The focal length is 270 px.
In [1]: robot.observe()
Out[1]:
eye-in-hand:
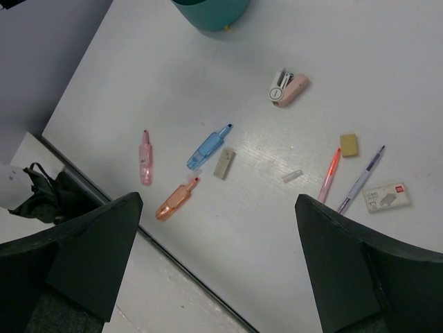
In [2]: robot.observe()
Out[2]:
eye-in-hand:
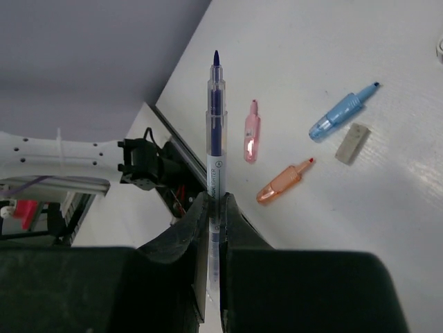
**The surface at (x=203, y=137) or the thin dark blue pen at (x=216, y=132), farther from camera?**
The surface at (x=203, y=137).

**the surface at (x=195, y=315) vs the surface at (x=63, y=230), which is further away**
The surface at (x=63, y=230).

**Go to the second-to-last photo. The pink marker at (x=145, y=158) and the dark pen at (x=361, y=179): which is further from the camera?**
The pink marker.

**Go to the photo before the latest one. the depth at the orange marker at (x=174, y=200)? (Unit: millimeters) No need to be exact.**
513 millimetres.

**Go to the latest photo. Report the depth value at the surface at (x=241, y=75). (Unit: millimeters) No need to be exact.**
548 millimetres.

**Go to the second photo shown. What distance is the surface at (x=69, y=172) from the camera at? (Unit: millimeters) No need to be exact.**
457 millimetres.

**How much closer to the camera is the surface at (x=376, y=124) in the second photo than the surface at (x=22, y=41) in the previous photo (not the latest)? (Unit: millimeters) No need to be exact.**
275 millimetres.

